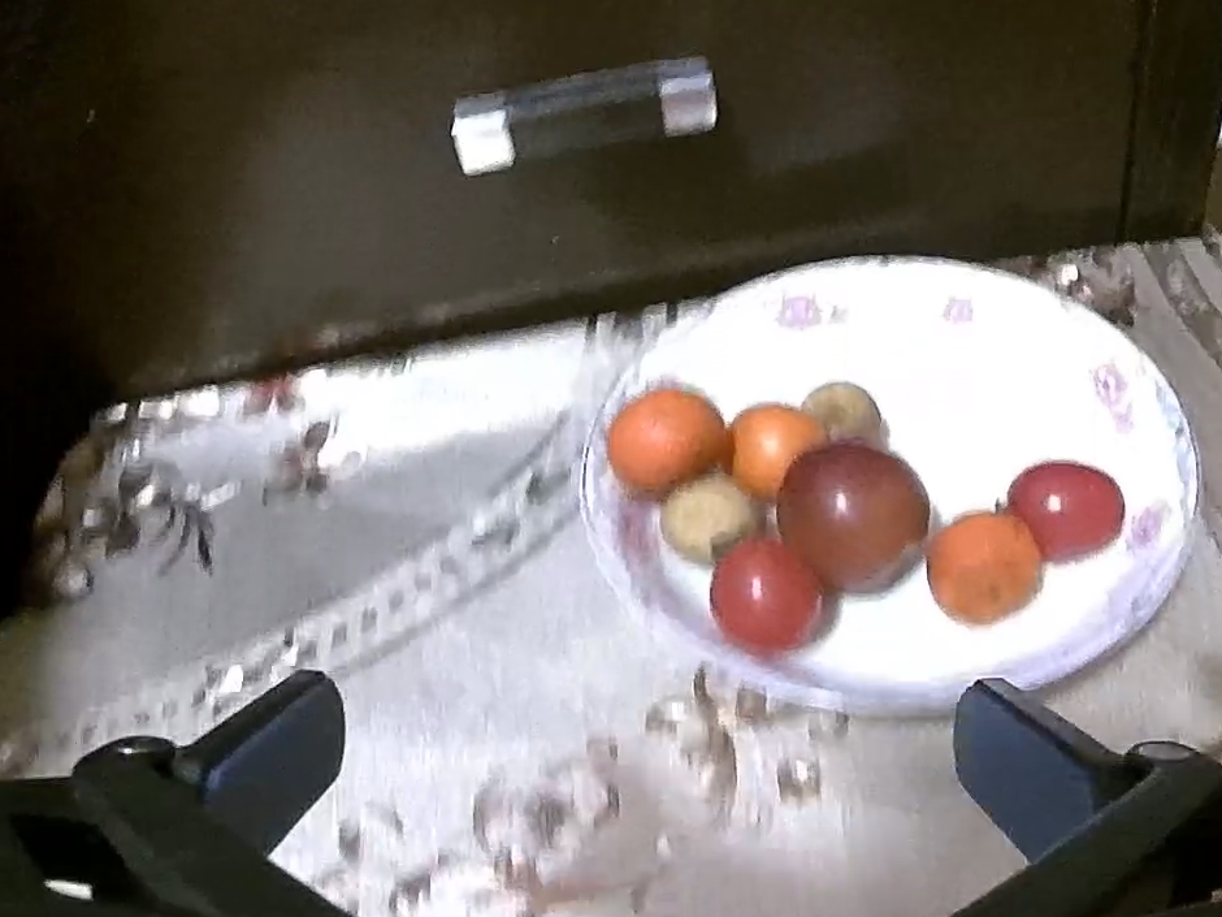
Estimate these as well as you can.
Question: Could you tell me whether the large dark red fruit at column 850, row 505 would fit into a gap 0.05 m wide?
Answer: Yes

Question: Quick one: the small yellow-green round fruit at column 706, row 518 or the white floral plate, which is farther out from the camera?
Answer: The white floral plate

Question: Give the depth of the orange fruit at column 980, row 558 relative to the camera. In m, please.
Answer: 0.232 m

